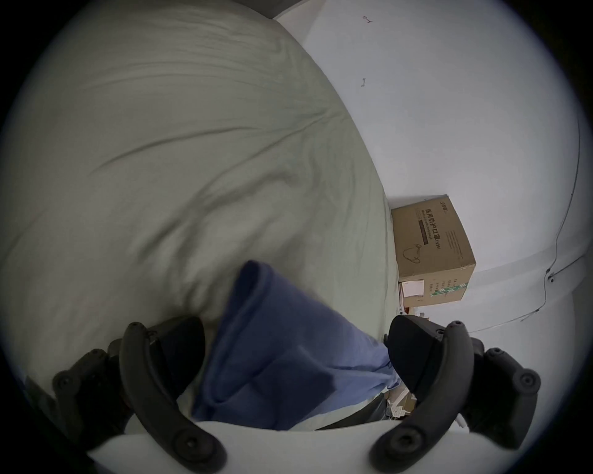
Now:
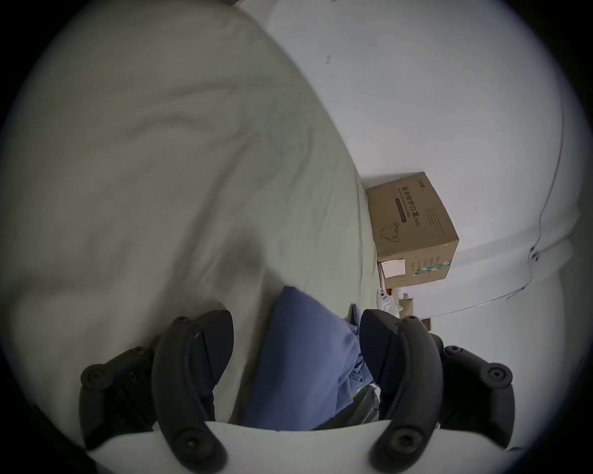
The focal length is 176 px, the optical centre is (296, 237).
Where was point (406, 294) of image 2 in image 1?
[422, 313]
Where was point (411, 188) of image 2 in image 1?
[434, 210]
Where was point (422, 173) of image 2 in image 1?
[446, 196]
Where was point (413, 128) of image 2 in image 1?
[439, 152]
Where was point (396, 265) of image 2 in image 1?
[416, 286]
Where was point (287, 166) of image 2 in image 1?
[341, 208]
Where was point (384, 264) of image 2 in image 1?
[404, 284]
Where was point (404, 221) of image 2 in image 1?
[426, 243]
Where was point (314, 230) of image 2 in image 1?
[357, 260]
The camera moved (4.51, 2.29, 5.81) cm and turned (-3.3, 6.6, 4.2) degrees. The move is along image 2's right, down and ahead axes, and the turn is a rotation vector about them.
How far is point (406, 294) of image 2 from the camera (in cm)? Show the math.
Same point in image 1: (422, 313)
Lens distortion: too large to triangulate
Depth ≈ 229.7 cm
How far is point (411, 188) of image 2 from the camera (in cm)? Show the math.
Same point in image 1: (434, 210)
Lens distortion: too large to triangulate
Depth ≈ 101.5 cm
